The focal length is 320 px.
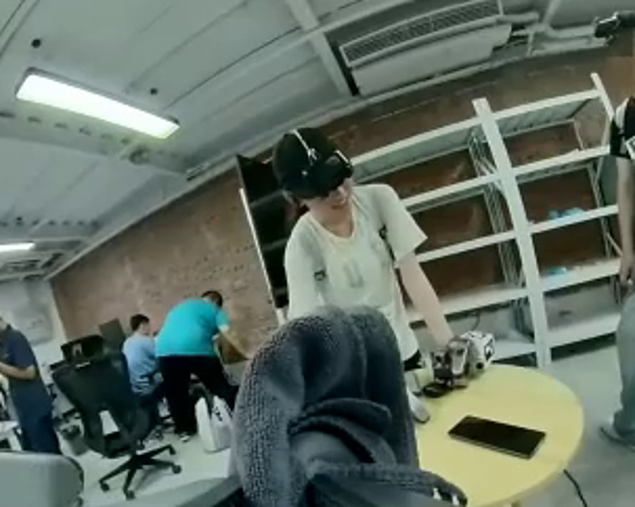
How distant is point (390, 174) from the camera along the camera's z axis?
2.79 metres

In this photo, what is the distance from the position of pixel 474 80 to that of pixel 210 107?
7.394ft

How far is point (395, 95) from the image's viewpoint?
2711mm

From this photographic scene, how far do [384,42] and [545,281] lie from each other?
78.23 inches

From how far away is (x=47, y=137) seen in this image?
6.242 ft

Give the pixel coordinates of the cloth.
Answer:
[321,392]

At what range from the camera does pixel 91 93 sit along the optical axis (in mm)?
1498

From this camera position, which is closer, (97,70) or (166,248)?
(97,70)

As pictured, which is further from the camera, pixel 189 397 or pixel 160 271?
pixel 160 271

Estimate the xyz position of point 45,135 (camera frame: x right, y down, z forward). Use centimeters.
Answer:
(-195.0, -99.0, 188.4)

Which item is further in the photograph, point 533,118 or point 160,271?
point 160,271

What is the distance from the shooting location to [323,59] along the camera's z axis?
2.30 metres

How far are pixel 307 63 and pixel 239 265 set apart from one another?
6.495 ft

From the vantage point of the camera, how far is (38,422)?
4.740 ft

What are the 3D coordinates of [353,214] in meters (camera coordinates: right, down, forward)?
(0.096, -0.106, 0.877)

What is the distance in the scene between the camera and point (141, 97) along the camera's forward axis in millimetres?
2172

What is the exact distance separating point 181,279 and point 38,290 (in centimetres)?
307.6

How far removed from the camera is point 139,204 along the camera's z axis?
3654 millimetres
